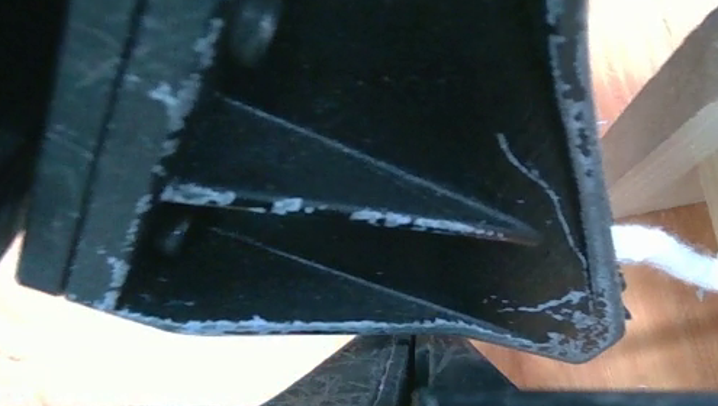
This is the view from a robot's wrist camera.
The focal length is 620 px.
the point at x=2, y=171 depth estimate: 6.7cm.
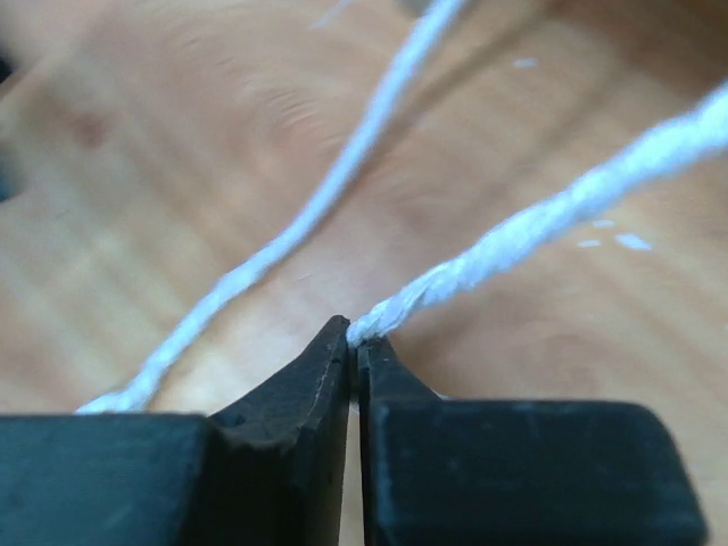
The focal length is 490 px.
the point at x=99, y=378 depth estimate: 17.1cm.
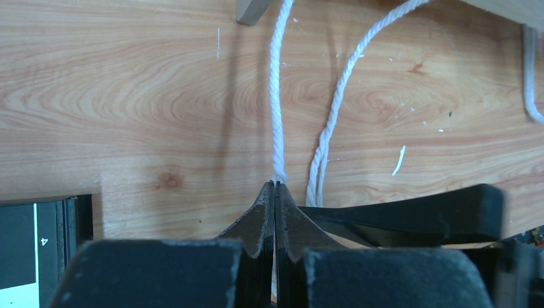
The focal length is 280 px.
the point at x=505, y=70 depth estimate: 35.2cm.
